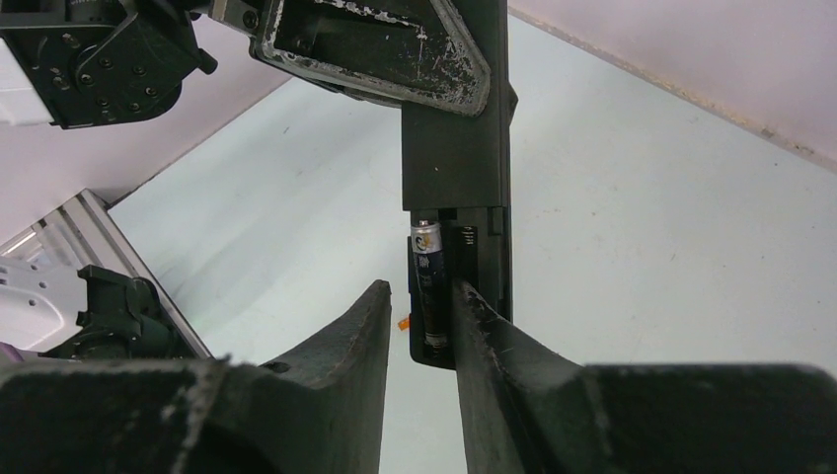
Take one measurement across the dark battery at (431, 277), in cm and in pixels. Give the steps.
True size: about 4.3 cm
Edge pixels: (424, 222), (442, 349)
Size in the image = sqrt((442 - 424)^2 + (349 - 222)^2) = 128 px
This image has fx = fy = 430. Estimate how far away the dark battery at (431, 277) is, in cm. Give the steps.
Depth = focal length * true size / size in the image = 430 * 4.3 / 128 = 14.4 cm
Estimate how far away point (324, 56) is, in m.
0.153
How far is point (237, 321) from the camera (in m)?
0.525
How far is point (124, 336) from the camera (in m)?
0.407
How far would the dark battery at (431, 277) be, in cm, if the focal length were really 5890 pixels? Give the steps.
Depth = focal length * true size / size in the image = 5890 * 4.3 / 128 = 197.9 cm
